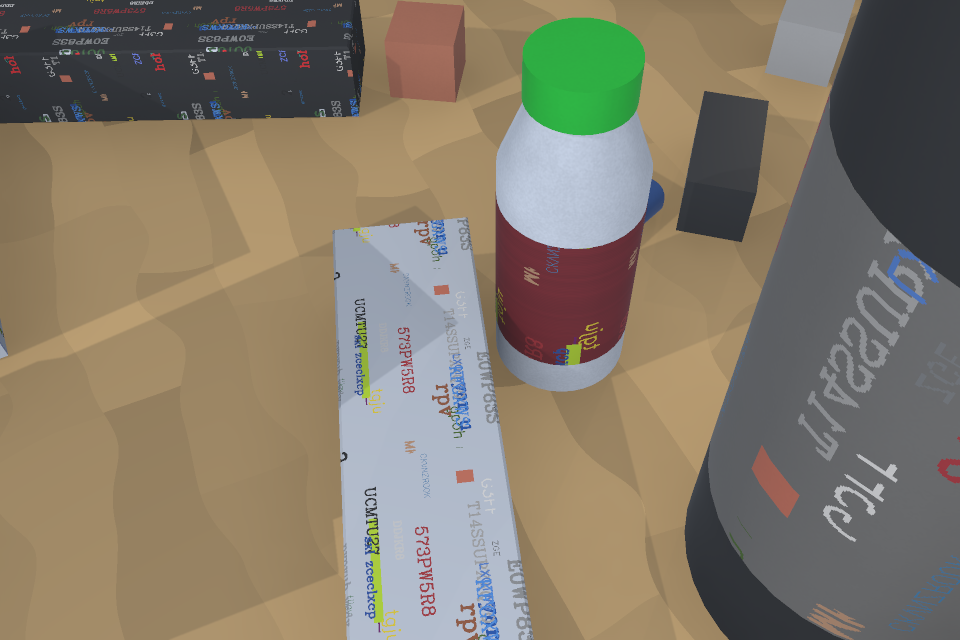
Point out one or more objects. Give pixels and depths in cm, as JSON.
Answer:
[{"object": "bottle", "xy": [571, 204], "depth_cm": 24.6}, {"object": "block", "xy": [723, 166], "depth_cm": 34.0}]

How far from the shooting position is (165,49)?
1.217 feet

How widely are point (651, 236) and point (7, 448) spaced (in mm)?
231

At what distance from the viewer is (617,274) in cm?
27.2

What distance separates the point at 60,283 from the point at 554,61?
20.9 centimetres

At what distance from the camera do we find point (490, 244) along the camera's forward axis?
35.3 cm

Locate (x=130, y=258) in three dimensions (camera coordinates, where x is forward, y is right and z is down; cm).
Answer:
(35.1, -12.9, -2.3)

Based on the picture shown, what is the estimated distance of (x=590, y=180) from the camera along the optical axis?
243 mm

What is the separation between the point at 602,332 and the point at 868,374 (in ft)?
0.44

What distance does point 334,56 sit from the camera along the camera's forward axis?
1.225ft

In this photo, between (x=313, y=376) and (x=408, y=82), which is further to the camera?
(x=408, y=82)

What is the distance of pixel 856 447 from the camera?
17.4 cm

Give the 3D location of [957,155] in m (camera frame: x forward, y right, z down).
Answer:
(0.127, 0.064, -0.022)

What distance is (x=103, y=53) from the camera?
1.217ft

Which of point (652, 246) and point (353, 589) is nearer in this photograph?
point (353, 589)

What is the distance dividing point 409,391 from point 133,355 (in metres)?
0.11

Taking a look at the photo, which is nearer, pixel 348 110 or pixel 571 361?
pixel 571 361

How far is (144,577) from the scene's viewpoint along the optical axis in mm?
275
